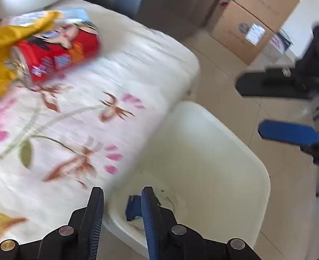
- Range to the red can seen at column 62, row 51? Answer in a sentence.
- The range from the camera to the red can seen at column 62, row 51 is 15.5 centimeters.
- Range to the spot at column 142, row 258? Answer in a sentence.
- The range from the camera to the spot at column 142, row 258 is 39.7 centimeters.
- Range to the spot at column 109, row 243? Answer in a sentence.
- The range from the camera to the spot at column 109, row 243 is 38.3 centimeters.
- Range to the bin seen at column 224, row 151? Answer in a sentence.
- The range from the camera to the bin seen at column 224, row 151 is 33.8 centimeters.
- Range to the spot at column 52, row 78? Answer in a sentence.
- The range from the camera to the spot at column 52, row 78 is 18.2 centimeters.
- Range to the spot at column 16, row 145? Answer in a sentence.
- The range from the camera to the spot at column 16, row 145 is 13.1 centimeters.
